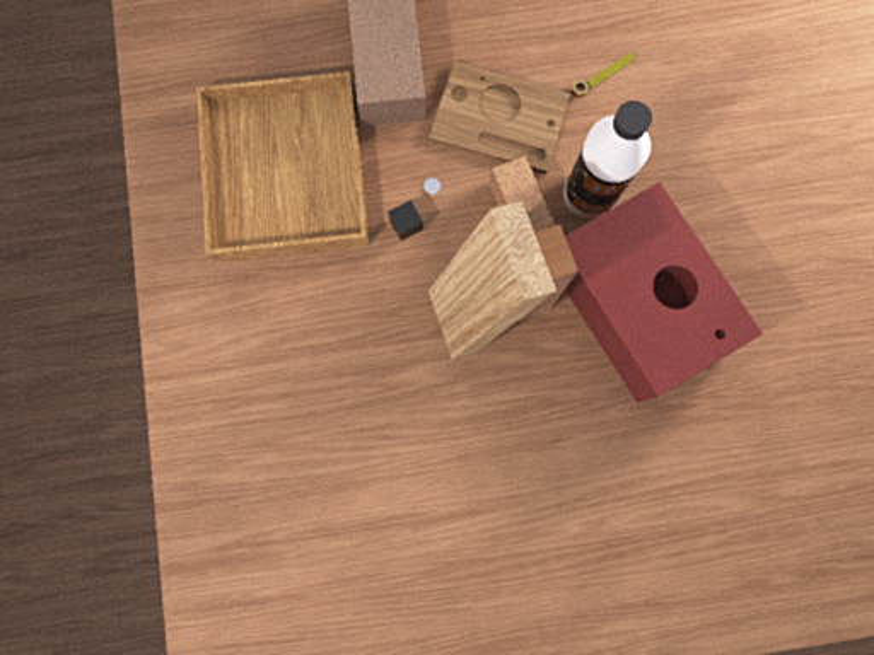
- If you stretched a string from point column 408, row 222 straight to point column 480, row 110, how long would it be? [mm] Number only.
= 157
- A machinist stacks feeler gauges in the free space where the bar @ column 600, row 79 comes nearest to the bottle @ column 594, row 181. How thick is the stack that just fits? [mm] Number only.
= 93
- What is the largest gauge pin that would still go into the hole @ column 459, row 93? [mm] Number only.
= 19
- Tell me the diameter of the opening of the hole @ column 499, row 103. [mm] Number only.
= 46
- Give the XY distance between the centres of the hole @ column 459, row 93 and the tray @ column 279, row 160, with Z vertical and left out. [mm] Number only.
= 206
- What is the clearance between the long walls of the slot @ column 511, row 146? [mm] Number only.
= 15
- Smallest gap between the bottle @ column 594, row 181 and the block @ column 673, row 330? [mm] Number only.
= 11
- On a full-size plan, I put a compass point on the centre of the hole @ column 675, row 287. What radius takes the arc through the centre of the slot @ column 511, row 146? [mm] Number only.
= 222
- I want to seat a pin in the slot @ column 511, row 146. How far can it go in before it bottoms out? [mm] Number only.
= 4
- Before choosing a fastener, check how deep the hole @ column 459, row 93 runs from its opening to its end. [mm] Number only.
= 6
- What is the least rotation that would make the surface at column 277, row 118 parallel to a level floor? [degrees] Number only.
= 0
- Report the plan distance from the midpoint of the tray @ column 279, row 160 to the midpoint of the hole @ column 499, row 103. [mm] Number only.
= 242
